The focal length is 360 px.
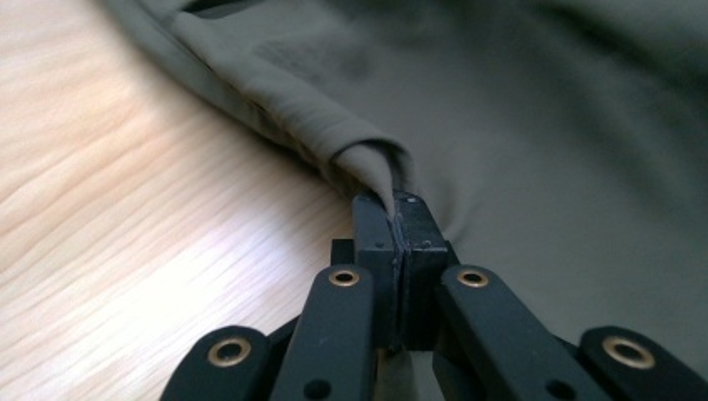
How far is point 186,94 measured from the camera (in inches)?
6.53

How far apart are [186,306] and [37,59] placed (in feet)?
0.45

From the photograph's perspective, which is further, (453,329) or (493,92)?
(493,92)

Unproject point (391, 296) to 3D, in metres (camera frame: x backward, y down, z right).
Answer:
(-0.083, 0.022, 0.008)

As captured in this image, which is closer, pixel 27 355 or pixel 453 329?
pixel 453 329

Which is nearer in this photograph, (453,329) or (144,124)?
(453,329)

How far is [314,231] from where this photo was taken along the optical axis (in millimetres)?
144

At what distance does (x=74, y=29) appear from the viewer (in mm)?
175

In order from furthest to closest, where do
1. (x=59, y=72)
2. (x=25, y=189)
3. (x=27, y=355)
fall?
1. (x=59, y=72)
2. (x=25, y=189)
3. (x=27, y=355)

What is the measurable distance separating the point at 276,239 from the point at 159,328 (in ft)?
0.16

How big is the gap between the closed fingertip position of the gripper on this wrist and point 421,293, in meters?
0.04

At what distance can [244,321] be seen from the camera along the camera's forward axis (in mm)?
126

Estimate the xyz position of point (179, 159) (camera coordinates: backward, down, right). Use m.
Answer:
(-0.150, -0.017, -0.073)

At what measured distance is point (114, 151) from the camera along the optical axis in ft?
0.49

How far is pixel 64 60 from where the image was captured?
0.17 m

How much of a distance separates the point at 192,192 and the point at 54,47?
0.344 ft

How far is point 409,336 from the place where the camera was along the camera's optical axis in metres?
0.08

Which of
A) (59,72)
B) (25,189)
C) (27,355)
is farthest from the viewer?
(59,72)

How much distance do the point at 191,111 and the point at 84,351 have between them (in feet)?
0.33

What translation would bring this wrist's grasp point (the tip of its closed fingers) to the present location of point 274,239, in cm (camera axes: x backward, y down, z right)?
(-2.7, 0.8, -4.0)

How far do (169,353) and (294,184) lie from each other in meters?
0.07

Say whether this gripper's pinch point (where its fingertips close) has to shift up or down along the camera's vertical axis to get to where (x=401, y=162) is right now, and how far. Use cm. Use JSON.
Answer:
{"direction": "up", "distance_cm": 1.9}

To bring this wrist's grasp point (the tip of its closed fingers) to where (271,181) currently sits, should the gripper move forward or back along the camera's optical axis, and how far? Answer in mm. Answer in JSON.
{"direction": "forward", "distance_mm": 38}

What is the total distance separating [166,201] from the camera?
14.1cm

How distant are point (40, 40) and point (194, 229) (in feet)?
0.41

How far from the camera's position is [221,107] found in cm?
16.1

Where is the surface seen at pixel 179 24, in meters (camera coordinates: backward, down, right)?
(-0.158, -0.077, -0.076)
